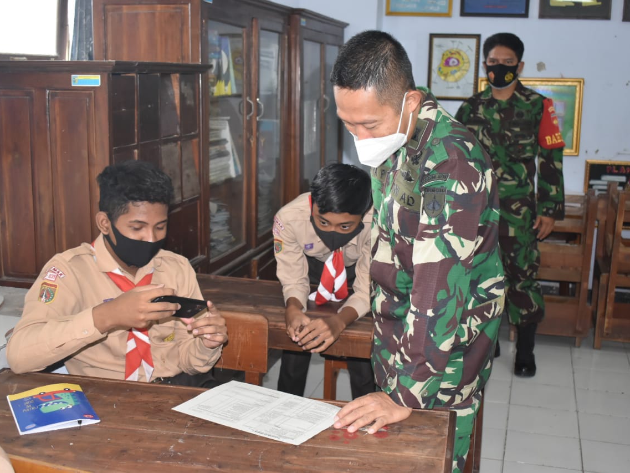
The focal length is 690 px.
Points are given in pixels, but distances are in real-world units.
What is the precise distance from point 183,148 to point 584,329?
272cm

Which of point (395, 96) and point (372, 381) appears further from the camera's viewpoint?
point (372, 381)

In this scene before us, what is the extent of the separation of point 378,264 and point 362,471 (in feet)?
1.79

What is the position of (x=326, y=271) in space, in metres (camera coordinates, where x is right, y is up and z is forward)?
(0.04, -0.13, 2.64)

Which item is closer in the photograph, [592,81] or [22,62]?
[22,62]

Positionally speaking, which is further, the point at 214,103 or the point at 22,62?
the point at 214,103

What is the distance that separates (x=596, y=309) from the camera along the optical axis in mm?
4524

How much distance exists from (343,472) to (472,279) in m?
0.55

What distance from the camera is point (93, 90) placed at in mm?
2520

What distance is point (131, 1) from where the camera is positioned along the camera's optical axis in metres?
3.30

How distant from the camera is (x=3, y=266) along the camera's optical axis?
278cm

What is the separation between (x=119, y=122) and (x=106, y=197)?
24.5 inches

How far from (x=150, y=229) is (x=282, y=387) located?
1.15 metres

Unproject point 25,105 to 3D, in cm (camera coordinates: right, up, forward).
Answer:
(-110, 49, 261)

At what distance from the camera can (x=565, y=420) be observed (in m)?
3.35

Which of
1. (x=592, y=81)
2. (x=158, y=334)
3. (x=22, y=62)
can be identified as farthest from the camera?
(x=592, y=81)

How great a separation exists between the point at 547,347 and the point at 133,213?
3.12 meters

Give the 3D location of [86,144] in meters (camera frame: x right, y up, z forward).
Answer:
(-0.85, 0.34, 2.56)

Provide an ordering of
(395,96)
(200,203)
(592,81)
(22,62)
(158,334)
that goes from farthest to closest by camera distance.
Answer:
1. (592,81)
2. (200,203)
3. (22,62)
4. (158,334)
5. (395,96)

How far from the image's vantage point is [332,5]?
534 cm

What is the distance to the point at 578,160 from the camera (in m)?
5.13

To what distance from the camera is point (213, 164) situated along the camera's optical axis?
3.64m

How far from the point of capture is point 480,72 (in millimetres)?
5185
